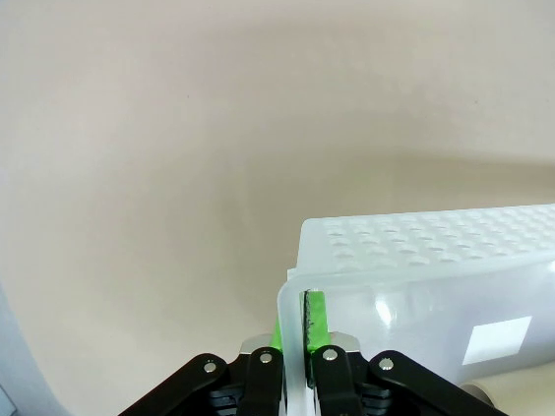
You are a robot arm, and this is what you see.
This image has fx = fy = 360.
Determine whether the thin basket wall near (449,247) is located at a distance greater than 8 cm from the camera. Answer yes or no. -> Yes.
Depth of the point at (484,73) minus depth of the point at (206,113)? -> -5 cm.
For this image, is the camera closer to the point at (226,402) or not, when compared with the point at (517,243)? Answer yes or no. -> Yes.
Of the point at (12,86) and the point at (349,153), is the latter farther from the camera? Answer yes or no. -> No.
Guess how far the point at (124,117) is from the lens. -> 25 cm.
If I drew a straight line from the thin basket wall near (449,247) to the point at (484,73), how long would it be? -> 13 cm.
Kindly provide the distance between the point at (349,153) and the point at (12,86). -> 32 cm.
